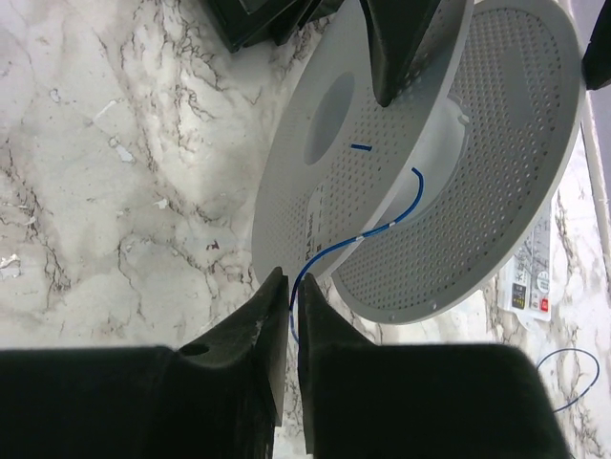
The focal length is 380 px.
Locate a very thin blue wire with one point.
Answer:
(382,229)

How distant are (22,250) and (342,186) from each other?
0.20 meters

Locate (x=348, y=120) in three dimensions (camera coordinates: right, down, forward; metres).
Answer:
(0.018, -0.050, 0.168)

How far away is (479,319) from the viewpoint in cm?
37.5

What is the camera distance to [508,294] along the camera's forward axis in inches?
15.41

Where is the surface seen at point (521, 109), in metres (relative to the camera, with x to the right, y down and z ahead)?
(0.094, -0.054, 0.163)

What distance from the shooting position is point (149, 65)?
27.0cm

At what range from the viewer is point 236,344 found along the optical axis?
79mm

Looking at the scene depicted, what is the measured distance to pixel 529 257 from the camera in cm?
41.0

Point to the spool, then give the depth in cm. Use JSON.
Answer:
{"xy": [441, 164], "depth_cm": 18.6}

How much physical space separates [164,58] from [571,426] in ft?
1.79

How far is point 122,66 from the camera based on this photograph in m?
0.26

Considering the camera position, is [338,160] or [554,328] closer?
[338,160]

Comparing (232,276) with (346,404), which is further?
(232,276)

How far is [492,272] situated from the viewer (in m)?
0.15

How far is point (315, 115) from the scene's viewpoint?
210 millimetres

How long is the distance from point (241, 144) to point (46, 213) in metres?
0.14

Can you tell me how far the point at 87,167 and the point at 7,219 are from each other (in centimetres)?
5.5

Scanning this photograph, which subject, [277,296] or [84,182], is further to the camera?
[84,182]
